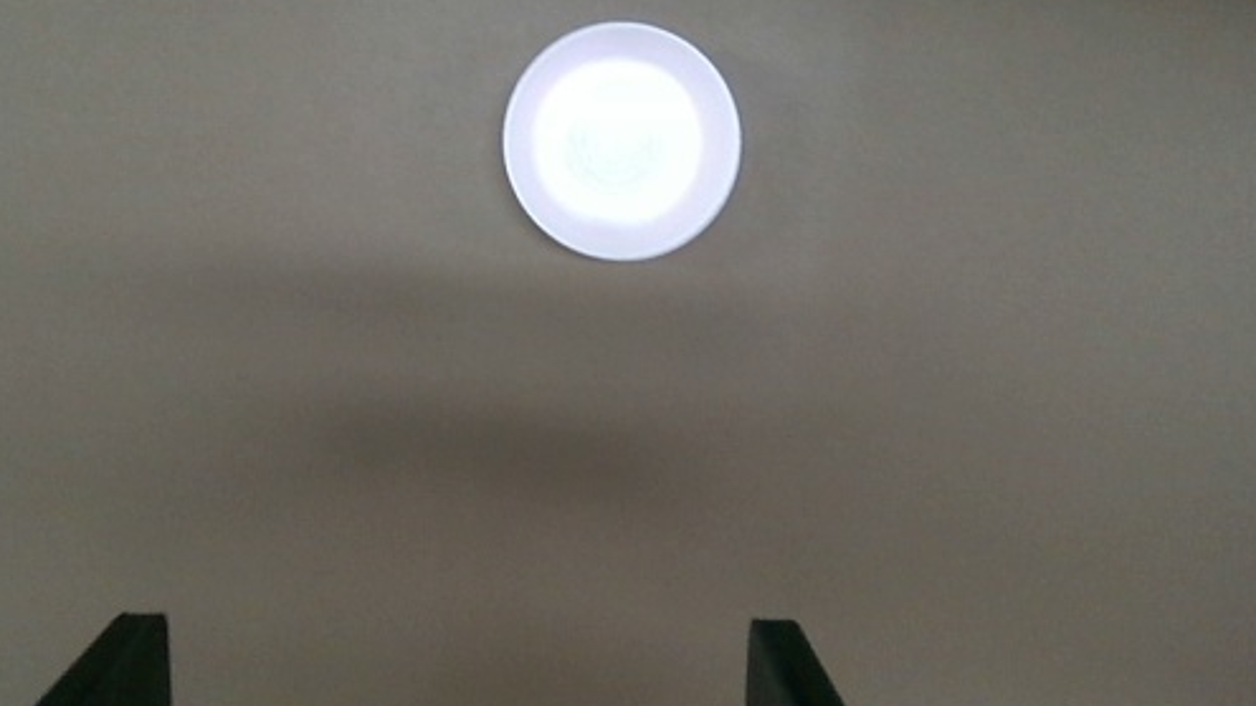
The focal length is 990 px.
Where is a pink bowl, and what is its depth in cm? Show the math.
Position in the image: (621, 142)
Opposite edges: (502, 141), (740, 141)
Size in the image = 740 - 502 = 238 px
Actual size ~ 12.8 cm
Distance = focal length * actual size / size in the image = 990 * 12.8 / 238 = 53.2 cm
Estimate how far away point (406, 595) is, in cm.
56.9
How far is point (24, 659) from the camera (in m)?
0.579
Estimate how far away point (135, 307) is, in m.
0.553
